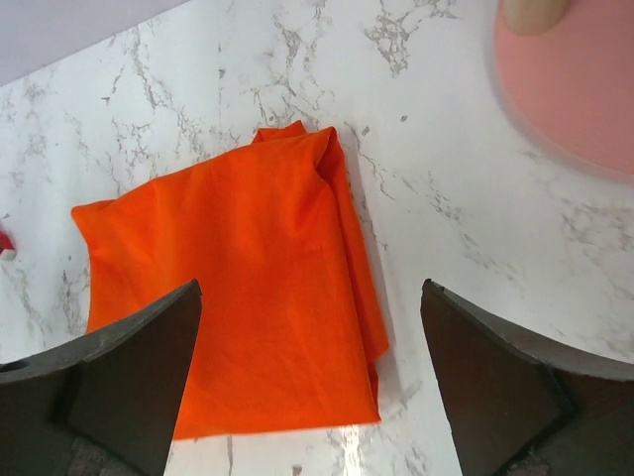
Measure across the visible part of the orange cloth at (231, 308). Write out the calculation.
Physical size ≈ 18.5 cm
Edges: (197, 164), (260, 431)
Size in pixels = √((260 - 197)² + (431 - 164)²) = 274 px
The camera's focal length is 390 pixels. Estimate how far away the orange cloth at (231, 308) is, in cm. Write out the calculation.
Depth = focal length · physical size / size in pixels = 390 · 18.5 / 274 = 26.3 cm
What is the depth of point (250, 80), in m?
0.321
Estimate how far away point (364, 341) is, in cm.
23.1
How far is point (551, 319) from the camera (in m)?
0.212
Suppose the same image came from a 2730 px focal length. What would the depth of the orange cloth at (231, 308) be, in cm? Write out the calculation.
Depth = focal length · physical size / size in pixels = 2730 · 18.5 / 274 = 184.3 cm
